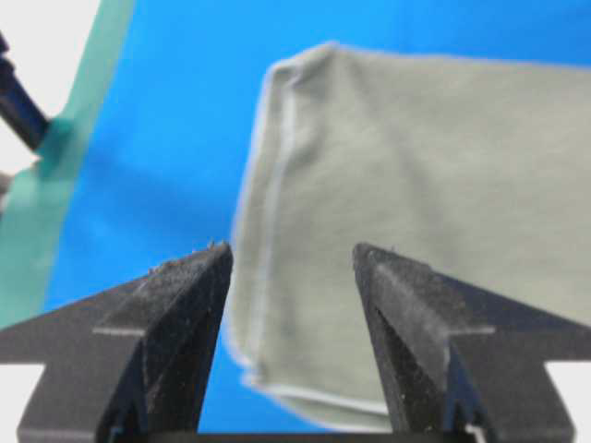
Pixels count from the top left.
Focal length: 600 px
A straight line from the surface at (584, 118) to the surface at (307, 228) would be 205mm long.
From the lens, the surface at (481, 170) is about 405mm away.
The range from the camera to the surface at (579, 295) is 360mm.
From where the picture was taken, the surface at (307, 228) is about 399mm away.
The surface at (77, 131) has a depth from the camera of 437mm.
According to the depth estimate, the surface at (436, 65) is 441mm from the camera.
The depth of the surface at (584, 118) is 412mm.
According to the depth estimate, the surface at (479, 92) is 429mm from the camera.
